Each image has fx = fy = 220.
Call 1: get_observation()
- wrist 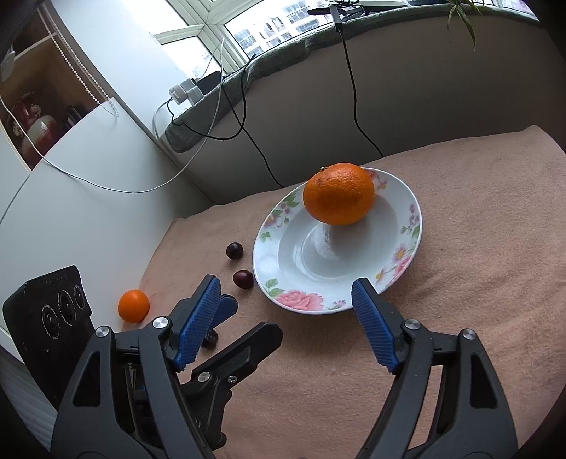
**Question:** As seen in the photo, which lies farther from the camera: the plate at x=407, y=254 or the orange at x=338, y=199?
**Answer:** the orange

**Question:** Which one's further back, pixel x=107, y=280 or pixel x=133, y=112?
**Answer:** pixel x=133, y=112

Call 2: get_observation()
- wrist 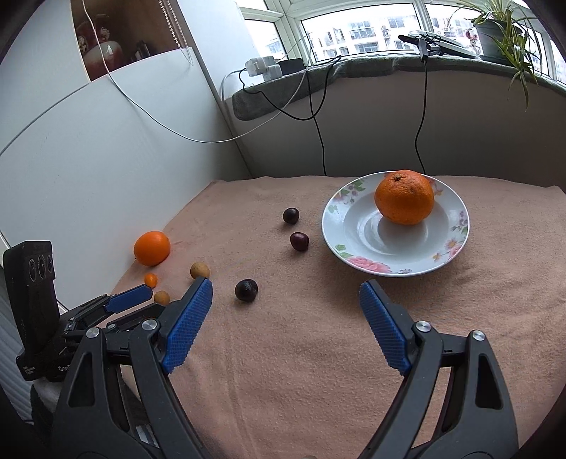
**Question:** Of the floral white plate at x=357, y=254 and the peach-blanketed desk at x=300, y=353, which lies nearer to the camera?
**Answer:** the peach-blanketed desk

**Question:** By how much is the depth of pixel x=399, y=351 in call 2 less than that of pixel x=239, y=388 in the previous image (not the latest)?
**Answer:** 11.3 cm

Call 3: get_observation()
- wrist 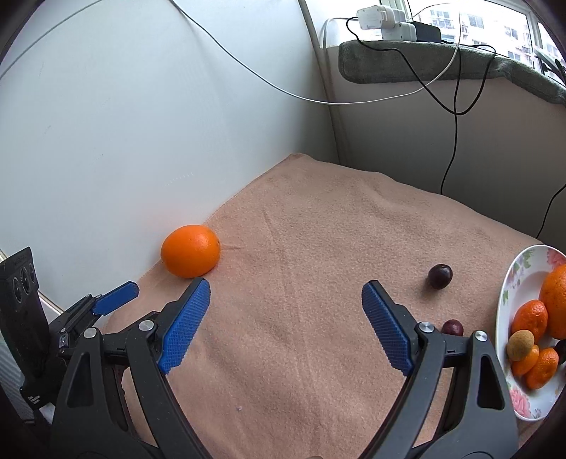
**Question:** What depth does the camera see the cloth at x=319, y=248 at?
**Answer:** 23.4 cm

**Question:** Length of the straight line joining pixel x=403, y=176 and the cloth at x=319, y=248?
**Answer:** 29.0 cm

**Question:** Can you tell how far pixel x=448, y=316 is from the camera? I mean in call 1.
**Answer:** 12.5 cm

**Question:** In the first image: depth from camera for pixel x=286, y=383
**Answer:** 15.8 cm

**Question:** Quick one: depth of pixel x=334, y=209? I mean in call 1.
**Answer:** 19.8 cm

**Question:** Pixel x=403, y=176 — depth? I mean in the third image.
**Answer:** 39.4 cm

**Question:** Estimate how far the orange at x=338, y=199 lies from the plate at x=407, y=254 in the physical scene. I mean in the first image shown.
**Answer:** 7.8 cm

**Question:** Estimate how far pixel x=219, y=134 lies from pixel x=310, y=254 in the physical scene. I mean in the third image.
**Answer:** 20.7 cm

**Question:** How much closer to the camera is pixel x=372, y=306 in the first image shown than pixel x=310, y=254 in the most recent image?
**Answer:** 15.0 cm

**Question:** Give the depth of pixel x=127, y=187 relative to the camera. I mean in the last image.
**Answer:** 21.4 cm

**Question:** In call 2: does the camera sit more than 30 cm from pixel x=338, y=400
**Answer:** no

